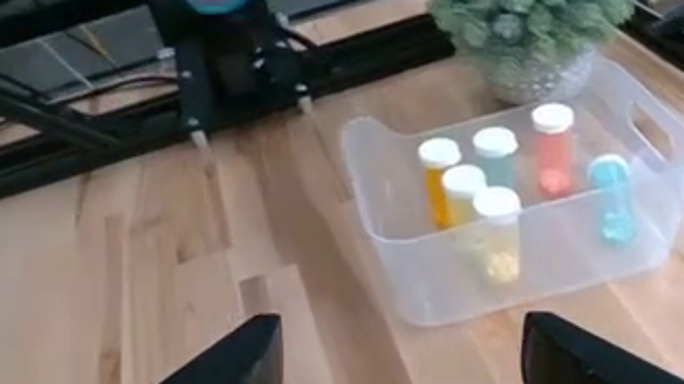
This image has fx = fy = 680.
[request] To centre the wider white cap seen at (497, 205) in the frame, would a right or left pan of the camera help? Return JSON.
[reply] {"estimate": "right"}
[request] After a vertical flip of this frame, where would the green plant appear: left or right? Return JSON.
[reply] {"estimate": "right"}
[request] Would a small move of the gripper to the camera's right take it farther from the green plant? Return JSON.
[reply] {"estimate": "no"}
[request] If the photo were read like a map with north at the top, which of the green plant or the white round cap seen at (438, 151) would be further south? Return JSON.
[reply] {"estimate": "the white round cap"}
